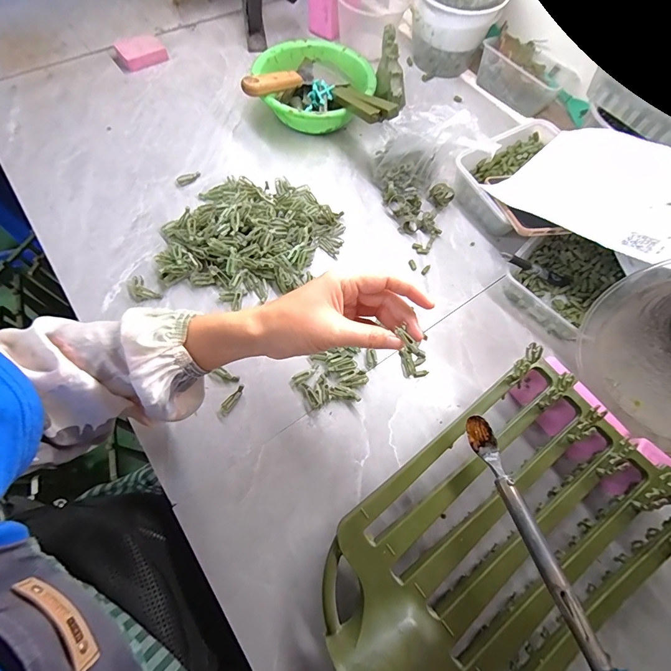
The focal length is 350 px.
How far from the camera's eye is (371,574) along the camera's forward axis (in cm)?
30.8

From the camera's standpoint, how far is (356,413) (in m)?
0.422

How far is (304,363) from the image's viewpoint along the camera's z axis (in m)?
0.446

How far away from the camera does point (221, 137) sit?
606 millimetres

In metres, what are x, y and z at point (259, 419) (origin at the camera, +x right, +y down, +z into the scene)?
(-0.088, 0.098, 0.414)

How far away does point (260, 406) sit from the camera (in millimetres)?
421

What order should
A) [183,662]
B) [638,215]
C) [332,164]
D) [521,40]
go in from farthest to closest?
[521,40] > [332,164] > [638,215] > [183,662]

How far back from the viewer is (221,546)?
358 millimetres

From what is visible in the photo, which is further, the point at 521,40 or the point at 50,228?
the point at 521,40

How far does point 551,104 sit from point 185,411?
2.790ft

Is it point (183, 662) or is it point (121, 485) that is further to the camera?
point (121, 485)

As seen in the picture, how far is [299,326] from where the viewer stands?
28.3 cm

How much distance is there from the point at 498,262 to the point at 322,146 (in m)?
0.351

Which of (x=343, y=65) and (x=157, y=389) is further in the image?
(x=343, y=65)

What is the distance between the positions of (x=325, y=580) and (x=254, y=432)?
0.540 ft

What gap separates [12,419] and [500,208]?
0.578 m

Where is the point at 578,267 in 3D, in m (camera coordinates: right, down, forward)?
(0.356, -0.099, 0.519)

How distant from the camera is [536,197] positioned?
0.500 m

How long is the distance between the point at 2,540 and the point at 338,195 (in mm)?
532

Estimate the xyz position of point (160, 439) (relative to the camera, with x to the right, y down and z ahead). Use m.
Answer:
(-0.195, 0.116, 0.396)

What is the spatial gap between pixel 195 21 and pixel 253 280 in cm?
65.7

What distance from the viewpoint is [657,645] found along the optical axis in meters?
0.344

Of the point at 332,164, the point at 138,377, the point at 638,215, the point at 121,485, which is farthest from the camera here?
the point at 332,164
